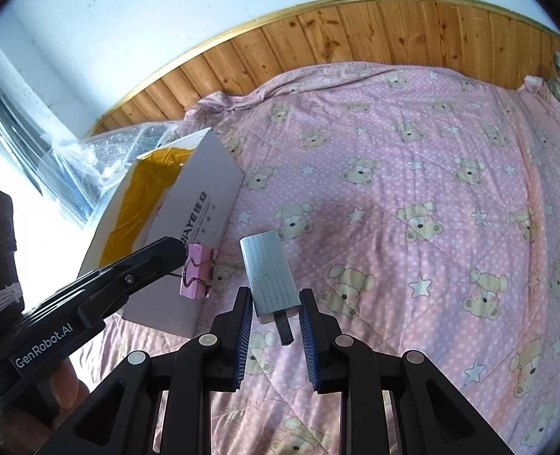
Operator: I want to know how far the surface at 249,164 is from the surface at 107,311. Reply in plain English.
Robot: Best guess: 410 millimetres.
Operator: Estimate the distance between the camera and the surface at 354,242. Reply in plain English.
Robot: About 289 millimetres from the camera.
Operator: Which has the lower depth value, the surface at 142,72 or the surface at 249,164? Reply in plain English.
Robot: The nearer one is the surface at 249,164.
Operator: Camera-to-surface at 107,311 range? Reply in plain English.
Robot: 83 millimetres or so.
